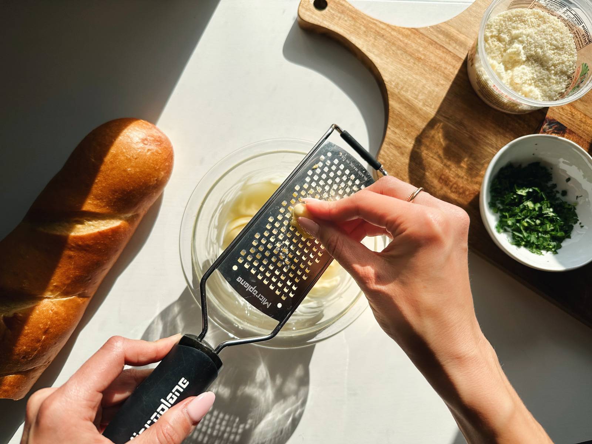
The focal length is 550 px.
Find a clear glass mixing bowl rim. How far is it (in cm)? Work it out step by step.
Position in the image: (198, 272)
Edges: (211, 167), (306, 345)
Span in pixels = sqrt((306 - 211)^2 + (345 - 167)^2) = 202 px
Actual span: about 17.4 cm
Distance = focal length * actual span / span in pixels = 550 * 17.4 / 202 = 47.4 cm
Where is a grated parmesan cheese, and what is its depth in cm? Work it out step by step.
Position in the image: (531, 53)
Edges: (493, 17), (567, 88)
Span in pixels = sqrt((567 - 493)^2 + (88 - 17)^2) = 103 px
Actual span: about 8.8 cm
Distance = focal length * actual span / span in pixels = 550 * 8.8 / 103 = 47.0 cm
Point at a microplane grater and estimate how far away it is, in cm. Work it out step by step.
Position in the image: (281, 244)
Edges: (249, 301), (342, 148)
Span in pixels = sqrt((342 - 249)^2 + (301 - 148)^2) = 179 px
Actual span: about 13.8 cm
Distance = focal length * actual span / span in pixels = 550 * 13.8 / 179 = 42.4 cm
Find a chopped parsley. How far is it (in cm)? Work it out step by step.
Position in the image: (531, 208)
Edges: (502, 168), (560, 247)
Span in pixels = sqrt((560 - 502)^2 + (247 - 168)^2) = 98 px
Actual span: about 8.5 cm
Distance = focal length * actual span / span in pixels = 550 * 8.5 / 98 = 47.7 cm
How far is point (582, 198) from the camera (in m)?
0.488
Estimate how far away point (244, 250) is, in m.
0.419
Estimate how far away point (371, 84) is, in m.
0.524
